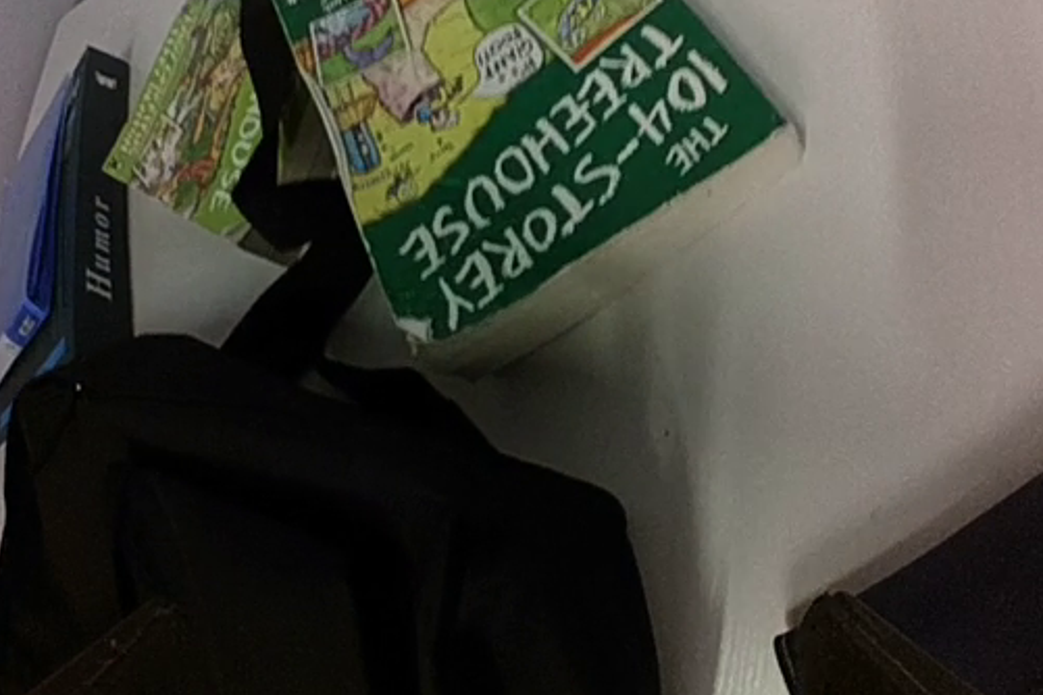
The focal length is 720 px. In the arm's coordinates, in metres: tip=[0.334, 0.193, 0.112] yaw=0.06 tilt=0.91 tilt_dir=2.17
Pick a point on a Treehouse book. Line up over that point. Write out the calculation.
Treehouse book: at (521, 94)
Where the gripper would land: (741, 555)
Offset right in the picture: about -0.052 m
Offset up in the picture: about 0.146 m
Picture right, in the arm's axes = (cos(yaw), sin(yaw)) = (cos(0.06), sin(0.06)) = (0.998, 0.060)
Picture up, in the arm's axes = (-sin(yaw), cos(yaw)) = (-0.060, 0.998)
Move = offset right * picture right + offset up * picture up = -0.052 * (0.998, 0.060) + 0.146 * (-0.060, 0.998) = (-0.061, 0.143) m
Goal = tip + move = (0.334, 0.193) + (-0.061, 0.143) = (0.273, 0.336) m
Length of the move = sqrt((-0.061)^2 + 0.143^2) = 0.155 m
Lined up before moving (within 0.02 m)? 0.155 >= 0.02, so no
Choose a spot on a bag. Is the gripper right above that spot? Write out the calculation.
Bag: at (313, 573)
Where the gripper would land: (741, 555)
Offset right in the picture: about -0.099 m
Offset up in the picture: about -0.004 m
Picture right, in the arm's axes = (cos(yaw), sin(yaw)) = (cos(0.06), sin(0.06)) = (0.998, 0.060)
Picture up, in the arm's axes = (-sin(yaw), cos(yaw)) = (-0.060, 0.998)
Move = offset right * picture right + offset up * picture up = -0.099 * (0.998, 0.060) + (-0.004) * (-0.060, 0.998) = (-0.099, -0.010) m
Goal = tip + move = (0.334, 0.193) + (-0.099, -0.010) = (0.235, 0.183) m
Length of the move = sqrt((-0.099)^2 + (-0.010)^2) = 0.100 m
Lined up (within 0.02 m)? 0.100 >= 0.02, so no
